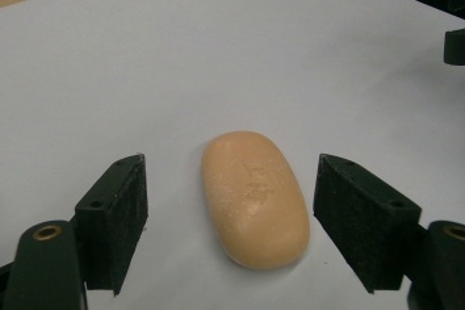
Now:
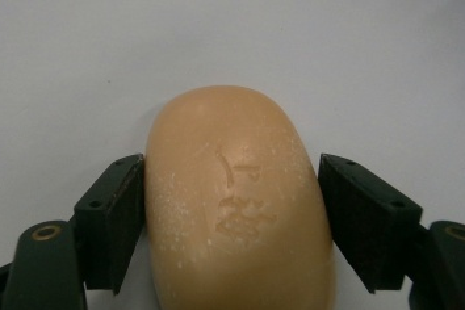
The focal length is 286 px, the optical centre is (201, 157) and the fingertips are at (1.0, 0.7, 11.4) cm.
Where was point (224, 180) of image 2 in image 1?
[247, 175]
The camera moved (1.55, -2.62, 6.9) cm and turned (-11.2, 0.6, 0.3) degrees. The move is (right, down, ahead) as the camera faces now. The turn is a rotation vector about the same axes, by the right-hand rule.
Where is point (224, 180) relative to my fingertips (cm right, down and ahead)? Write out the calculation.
In image 1: (247, 175)
Lens distortion: small
With the camera's turn undone = (247, 175) rotated by (11.2, -0.6, -0.3) degrees = (244, 119)
Shift in y = 119 - 180 = -61 px
Pixels from centre = 119 - 157 = -38 px
Depth = (focal length × move down - pixels from centre × move ahead) / shift = (286 × (-2.62) - (-38) × 6.9) / (-61) = (-749.32 - (-262.2)) / (-61) = -487.12 / (-61) = 8.0 cm
Right of the camera = (x - centre x) × depth / focal length = (224 - 201) × 8.0 / 286 = 0.6 cm
Down from the camera = (y - centre y) × depth / focal length = (180 - 157) × 8.0 / 286 = 0.6 cm
From the fingertips = (right, down, depth) - fingertips = (0.6, 0.6, 8.0) - (1.0, 0.7, 11.4) = (-0.4, -0.1, -3.4) cm
Between the fingers? maybe
